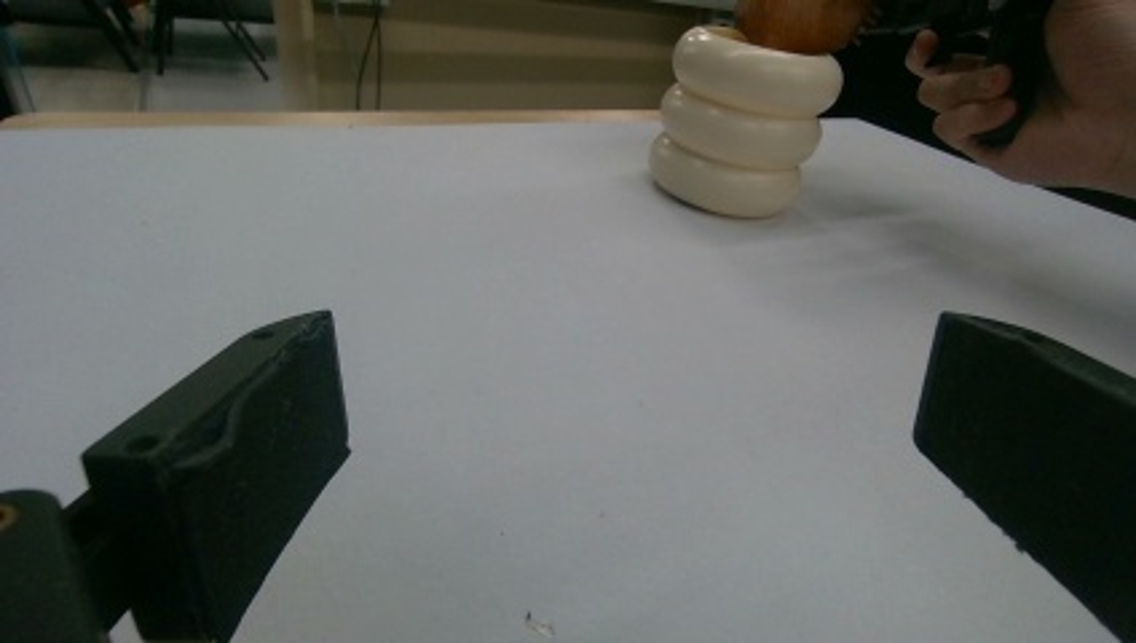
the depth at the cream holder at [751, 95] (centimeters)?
Around 33.3 cm.
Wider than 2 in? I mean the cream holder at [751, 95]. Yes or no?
Yes
